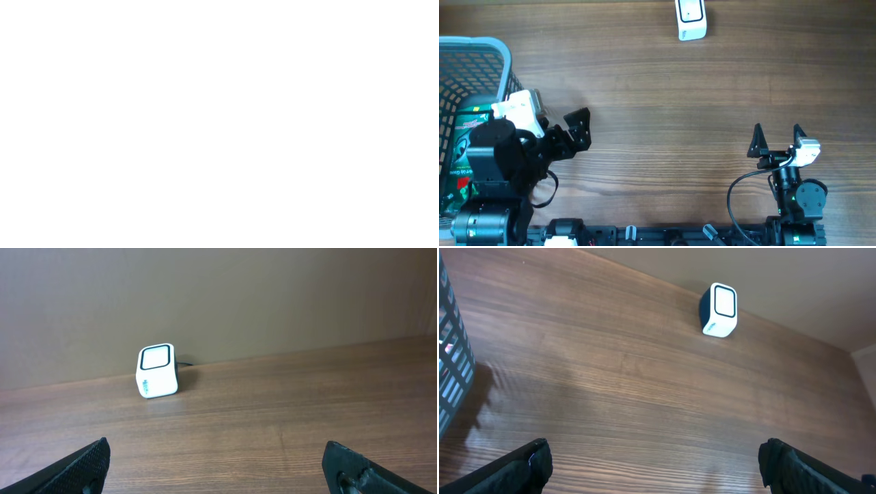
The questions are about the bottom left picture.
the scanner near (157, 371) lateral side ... left
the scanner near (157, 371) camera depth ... 50 cm
